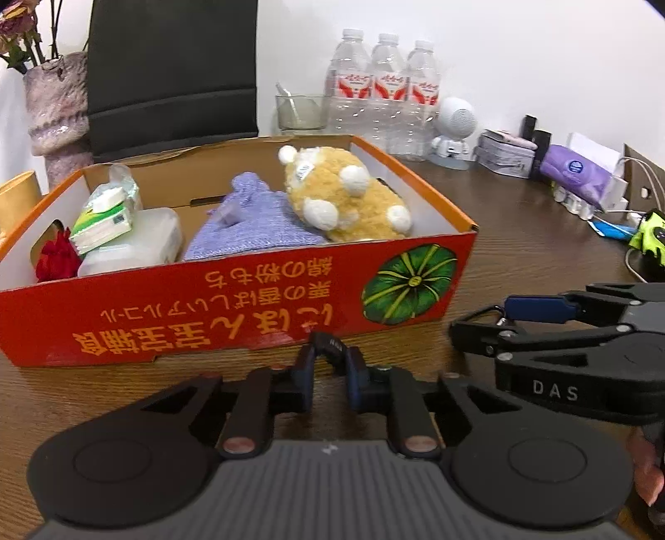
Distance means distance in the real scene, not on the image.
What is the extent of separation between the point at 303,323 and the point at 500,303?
0.530ft

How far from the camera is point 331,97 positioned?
434 mm

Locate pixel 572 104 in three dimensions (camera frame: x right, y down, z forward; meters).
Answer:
(0.621, -0.450, 0.522)

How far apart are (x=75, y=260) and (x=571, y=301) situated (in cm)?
35.4

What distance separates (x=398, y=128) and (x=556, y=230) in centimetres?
30.8

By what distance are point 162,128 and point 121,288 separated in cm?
33.7

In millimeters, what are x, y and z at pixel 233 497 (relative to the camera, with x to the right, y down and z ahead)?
(-17, 38, 43)

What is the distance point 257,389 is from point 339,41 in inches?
21.40

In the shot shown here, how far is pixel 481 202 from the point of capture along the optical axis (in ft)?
1.295

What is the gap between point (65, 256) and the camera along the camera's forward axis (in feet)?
0.567

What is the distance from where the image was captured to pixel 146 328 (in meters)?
0.143

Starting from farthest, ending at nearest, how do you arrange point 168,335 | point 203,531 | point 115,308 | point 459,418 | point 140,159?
point 140,159 → point 168,335 → point 115,308 → point 459,418 → point 203,531

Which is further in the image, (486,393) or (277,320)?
(277,320)

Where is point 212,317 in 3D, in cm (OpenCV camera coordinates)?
(-6.1, 2.0, 15.0)

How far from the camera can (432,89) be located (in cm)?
43.9

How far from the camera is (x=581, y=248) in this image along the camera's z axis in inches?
12.64

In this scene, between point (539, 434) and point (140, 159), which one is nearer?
point (539, 434)

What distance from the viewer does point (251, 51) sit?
0.308 meters

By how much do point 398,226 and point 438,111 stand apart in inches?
15.44

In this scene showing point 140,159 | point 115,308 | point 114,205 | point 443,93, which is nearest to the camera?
point 115,308

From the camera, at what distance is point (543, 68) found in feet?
1.519

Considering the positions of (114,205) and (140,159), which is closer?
(114,205)

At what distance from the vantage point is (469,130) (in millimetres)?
483
